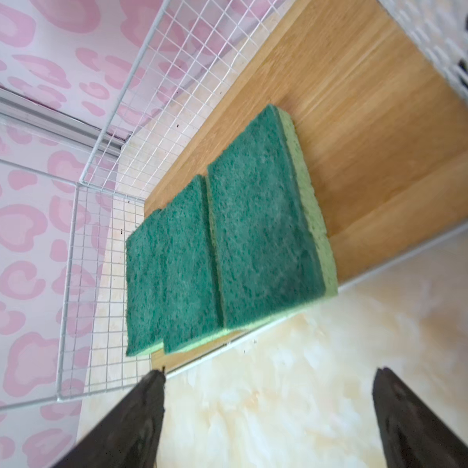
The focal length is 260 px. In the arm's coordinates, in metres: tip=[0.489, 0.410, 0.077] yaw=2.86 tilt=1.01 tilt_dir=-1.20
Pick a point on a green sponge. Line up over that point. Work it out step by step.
Green sponge: at (275, 260)
Going straight down, the gripper lands at: (347, 361)
Gap right in the picture ≈ -0.019 m
Gap up in the picture ≈ 0.049 m
Picture right, in the arm's axes = (cos(yaw), sin(yaw)) = (cos(2.86), sin(2.86)) = (-0.961, 0.278)
Picture up, in the arm's axes = (-sin(yaw), cos(yaw)) = (-0.278, -0.961)
Move = gap right * picture right + gap up * picture up = -0.019 * (-0.961, 0.278) + 0.049 * (-0.278, -0.961) = (0.005, -0.052) m
Target = tip + move = (0.489, 0.410) + (0.005, -0.052) = (0.494, 0.358) m
Length of the move = sqrt(0.005^2 + (-0.052)^2) = 0.052 m
Already lined up (within 0.02 m)? 0.052 >= 0.02, so no
